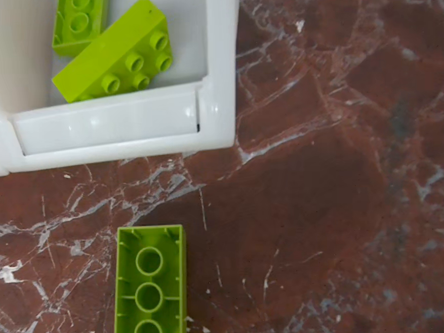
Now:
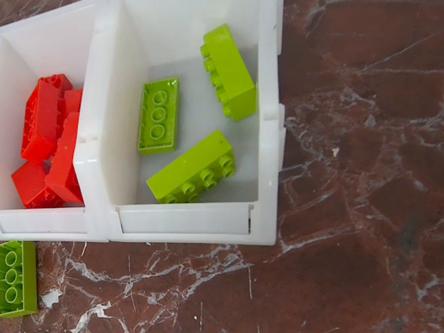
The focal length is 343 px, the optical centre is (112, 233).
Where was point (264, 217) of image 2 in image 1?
[218, 102]
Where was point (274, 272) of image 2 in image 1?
[233, 190]
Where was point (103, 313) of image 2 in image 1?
[12, 276]
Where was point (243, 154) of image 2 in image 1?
[185, 39]
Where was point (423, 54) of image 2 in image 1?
out of view
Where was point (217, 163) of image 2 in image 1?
[146, 43]
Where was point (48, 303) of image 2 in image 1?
out of view
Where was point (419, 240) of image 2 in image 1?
[415, 123]
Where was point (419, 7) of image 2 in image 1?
out of view
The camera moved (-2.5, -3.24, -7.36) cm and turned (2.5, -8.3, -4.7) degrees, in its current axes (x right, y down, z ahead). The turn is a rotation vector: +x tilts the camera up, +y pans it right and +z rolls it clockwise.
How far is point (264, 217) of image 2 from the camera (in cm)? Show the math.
In image 1: (218, 102)
Lens distortion: small, but non-square pixels can throw off triangulation
Depth: about 21.4 cm
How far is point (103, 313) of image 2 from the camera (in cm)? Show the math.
In image 1: (12, 276)
Lens distortion: small, but non-square pixels can throw off triangulation
Depth: about 28.9 cm
